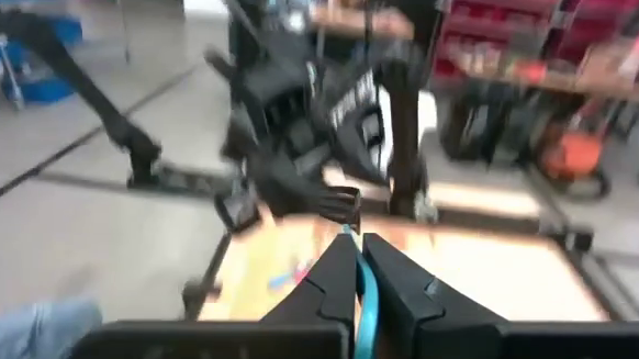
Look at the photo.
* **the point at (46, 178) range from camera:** 91 inches
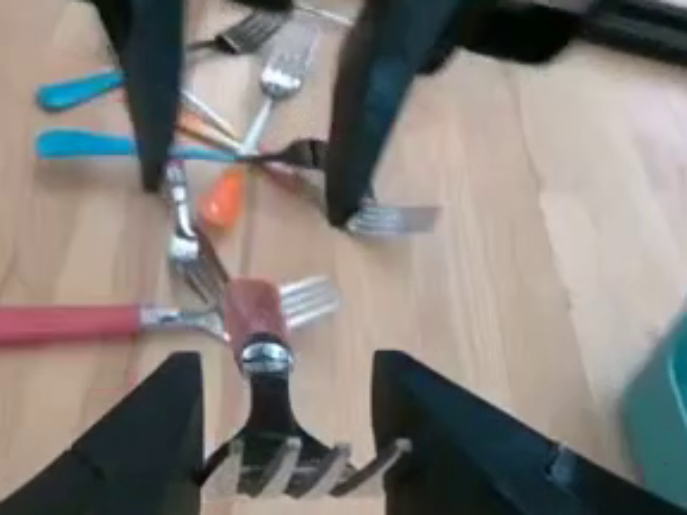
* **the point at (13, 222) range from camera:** 15 inches
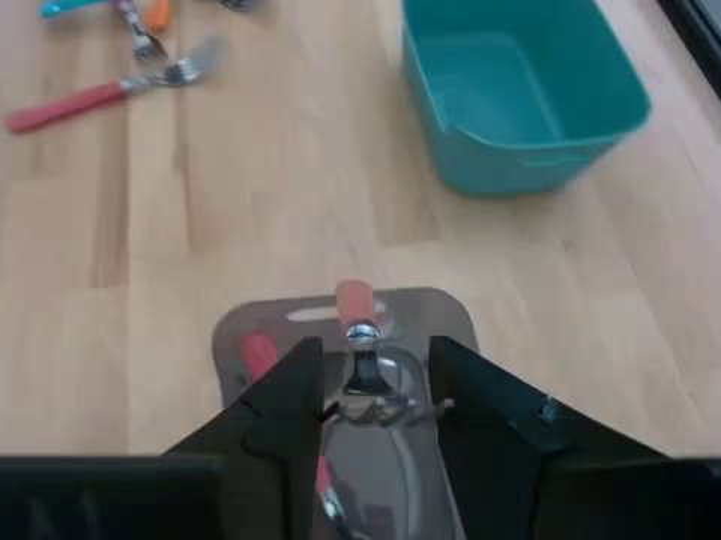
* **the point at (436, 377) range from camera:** 4 inches
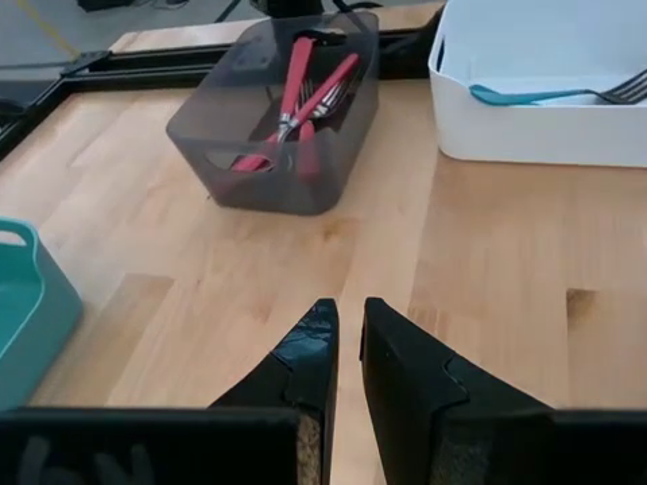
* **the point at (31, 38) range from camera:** 133 inches
